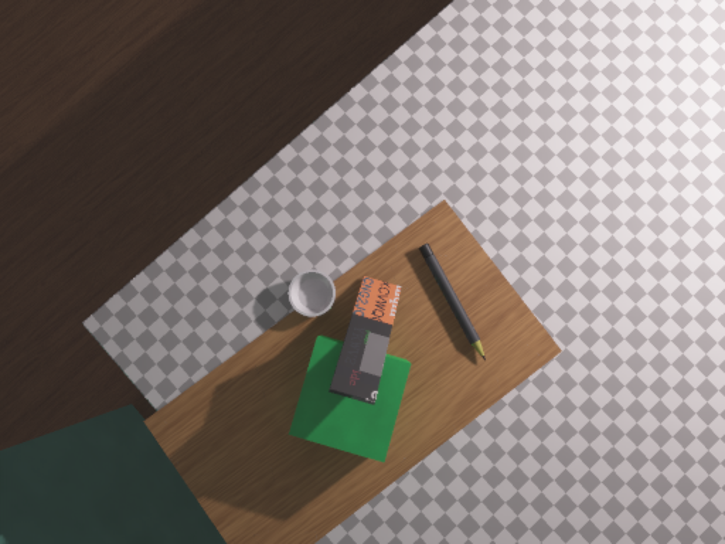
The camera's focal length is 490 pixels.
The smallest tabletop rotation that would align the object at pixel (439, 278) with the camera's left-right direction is 62 degrees.
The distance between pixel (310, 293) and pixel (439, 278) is 5.8 inches.
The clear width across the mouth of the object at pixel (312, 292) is 1.8 inches.
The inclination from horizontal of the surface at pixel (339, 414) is 0 degrees.
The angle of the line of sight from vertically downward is 6 degrees.
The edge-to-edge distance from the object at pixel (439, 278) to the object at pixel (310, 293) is 4.2 inches.
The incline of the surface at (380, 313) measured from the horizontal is 37 degrees.
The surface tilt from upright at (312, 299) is 89 degrees.
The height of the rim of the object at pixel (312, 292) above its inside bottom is 0.6 inches.
